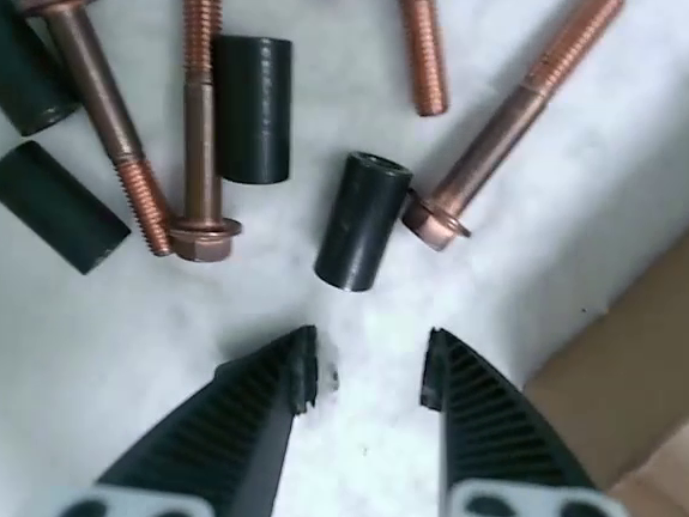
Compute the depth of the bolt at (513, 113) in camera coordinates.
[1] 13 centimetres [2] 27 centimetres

1

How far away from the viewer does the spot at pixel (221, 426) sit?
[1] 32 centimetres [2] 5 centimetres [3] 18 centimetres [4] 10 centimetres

4

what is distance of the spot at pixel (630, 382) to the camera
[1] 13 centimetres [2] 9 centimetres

1

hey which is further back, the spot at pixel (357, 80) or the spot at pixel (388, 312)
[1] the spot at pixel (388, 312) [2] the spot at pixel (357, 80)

1

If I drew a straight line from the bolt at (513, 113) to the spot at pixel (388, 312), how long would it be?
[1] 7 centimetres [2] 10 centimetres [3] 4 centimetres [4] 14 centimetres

1

